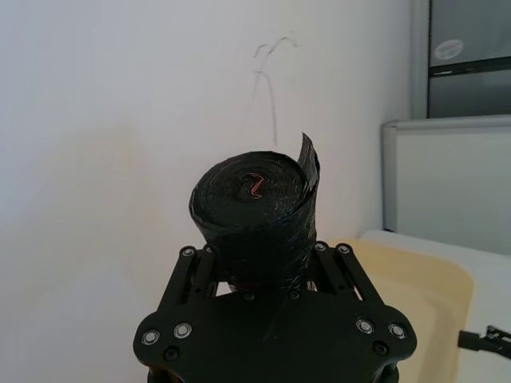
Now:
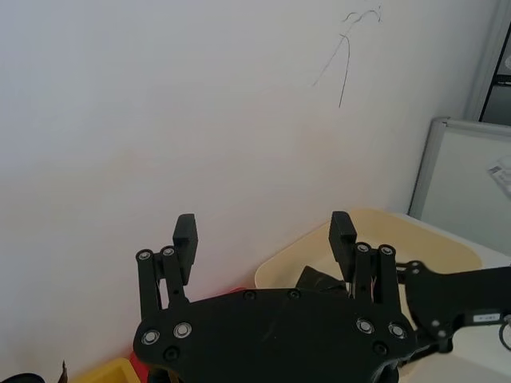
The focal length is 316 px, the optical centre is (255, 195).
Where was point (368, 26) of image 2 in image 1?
[285, 54]
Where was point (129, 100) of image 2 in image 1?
out of view
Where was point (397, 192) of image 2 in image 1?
[365, 208]
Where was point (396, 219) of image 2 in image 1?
[370, 244]
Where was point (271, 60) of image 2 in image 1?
[177, 120]
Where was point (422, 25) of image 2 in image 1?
[344, 39]
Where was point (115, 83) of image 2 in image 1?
out of view
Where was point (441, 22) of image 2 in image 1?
[363, 32]
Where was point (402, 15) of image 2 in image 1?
[320, 34]
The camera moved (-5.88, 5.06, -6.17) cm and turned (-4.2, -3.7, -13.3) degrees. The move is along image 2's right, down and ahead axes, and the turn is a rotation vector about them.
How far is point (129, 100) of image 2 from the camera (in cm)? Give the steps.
In image 1: out of view, so can't triangulate
Depth ≈ 29.3 cm
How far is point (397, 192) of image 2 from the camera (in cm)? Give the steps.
In image 1: (365, 208)
Lens distortion: small
With the camera's turn undone = (365, 208) rotated by (4.2, 3.7, 13.3) degrees = (384, 213)
Shift in y = 213 − 192 = 21 px
Pixels from centre = 213 − 195 = 18 px
Depth = (focal length × move down − pixels from centre × move ahead) / shift = (316 × 5.06 − 18 × (-6.17)) / 21 = (1598.96 − (-111.06)) / 21 = 1710.02 / 21 = 81.4 cm
